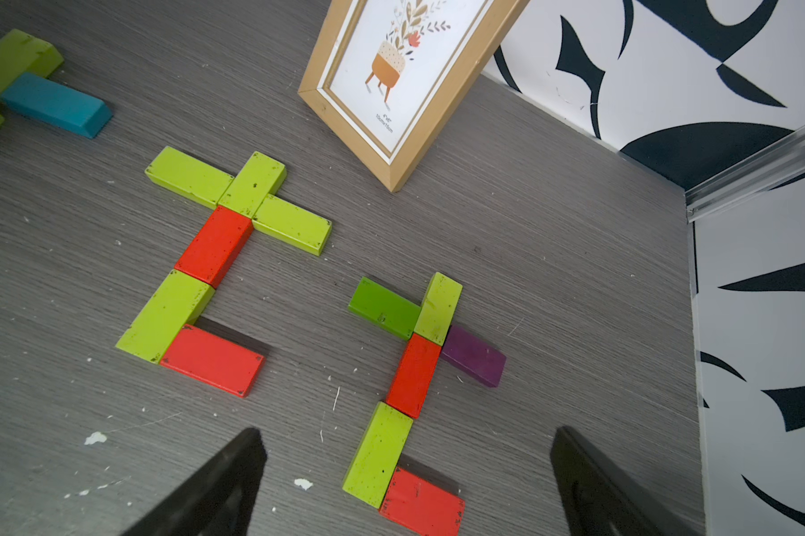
fingers to the lime green rectangular block located at x=383, y=441 forward along the tool axis: 9 centimetres
hand lateral shift for the purple block located at x=466, y=352: 5 centimetres right
hand-frame displacement to the red rectangular block located at x=418, y=505: 0 centimetres right; 15 centimetres down; 6 centimetres forward
